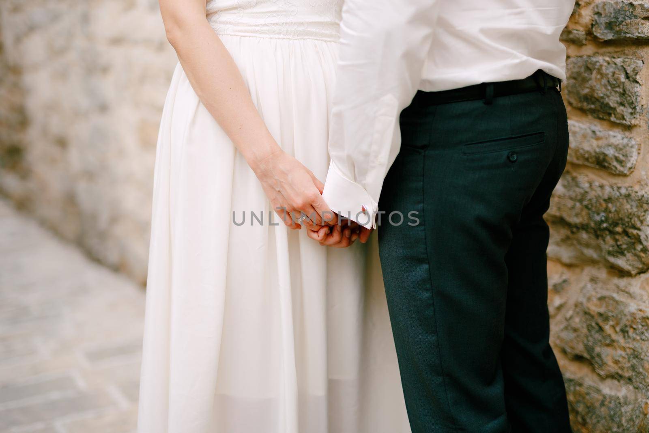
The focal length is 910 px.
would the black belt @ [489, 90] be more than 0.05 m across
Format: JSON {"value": false}
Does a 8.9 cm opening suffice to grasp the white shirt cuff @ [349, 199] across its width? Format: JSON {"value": true}
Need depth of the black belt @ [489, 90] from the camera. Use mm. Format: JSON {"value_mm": 1505}
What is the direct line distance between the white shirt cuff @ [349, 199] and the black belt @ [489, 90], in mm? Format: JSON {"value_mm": 305}
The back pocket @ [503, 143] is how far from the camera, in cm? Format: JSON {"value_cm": 150.7}
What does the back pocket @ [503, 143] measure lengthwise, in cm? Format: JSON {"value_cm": 13.9}
